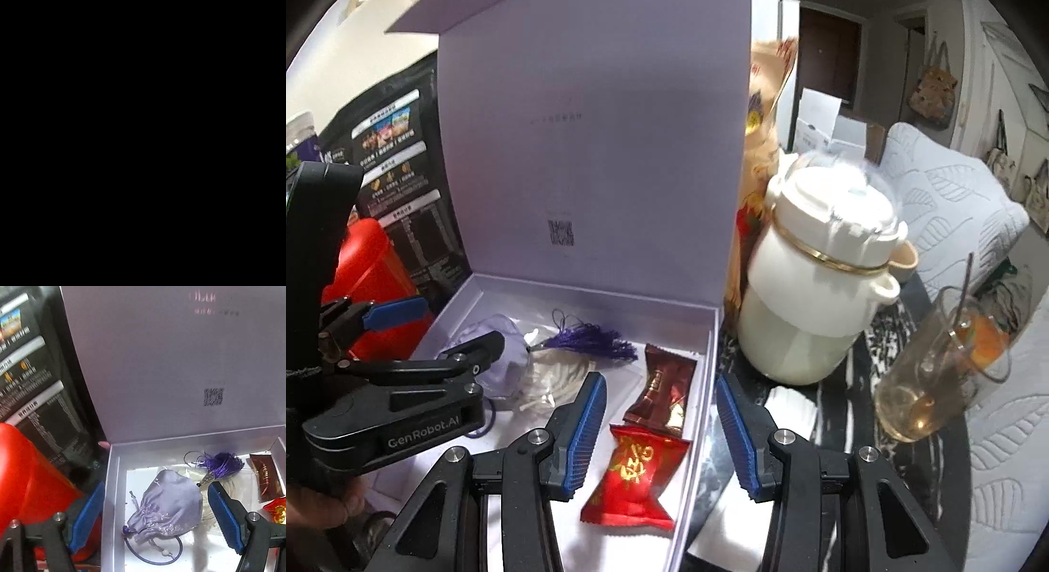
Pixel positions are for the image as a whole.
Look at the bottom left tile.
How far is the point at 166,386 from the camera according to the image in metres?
0.138

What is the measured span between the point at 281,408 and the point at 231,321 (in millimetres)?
114

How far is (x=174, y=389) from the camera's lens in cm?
13.9

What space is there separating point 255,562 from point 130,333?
15.1cm

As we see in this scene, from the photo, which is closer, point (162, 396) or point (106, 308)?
point (106, 308)

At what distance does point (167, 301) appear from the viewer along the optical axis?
0.093 m

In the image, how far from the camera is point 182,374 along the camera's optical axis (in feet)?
0.425

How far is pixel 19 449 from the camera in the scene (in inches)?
3.38

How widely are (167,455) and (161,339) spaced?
0.128m

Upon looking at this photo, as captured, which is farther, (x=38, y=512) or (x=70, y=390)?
(x=70, y=390)

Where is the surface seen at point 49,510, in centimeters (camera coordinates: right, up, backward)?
(-6.7, -5.6, -9.4)

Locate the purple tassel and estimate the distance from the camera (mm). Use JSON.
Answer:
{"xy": [221, 465], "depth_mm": 162}

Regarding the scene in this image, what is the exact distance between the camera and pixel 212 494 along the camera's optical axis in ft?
0.328

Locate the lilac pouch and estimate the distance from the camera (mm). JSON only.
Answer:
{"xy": [169, 513], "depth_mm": 125}

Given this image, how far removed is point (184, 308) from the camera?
9.5 cm

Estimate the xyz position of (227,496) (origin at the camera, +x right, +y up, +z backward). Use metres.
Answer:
(0.051, -0.041, -0.087)

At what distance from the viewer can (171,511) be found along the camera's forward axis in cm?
12.5

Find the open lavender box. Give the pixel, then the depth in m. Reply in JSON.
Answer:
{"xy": [112, 499], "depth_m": 0.151}

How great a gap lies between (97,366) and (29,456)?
86mm

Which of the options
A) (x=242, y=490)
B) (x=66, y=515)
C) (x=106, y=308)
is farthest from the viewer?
(x=242, y=490)
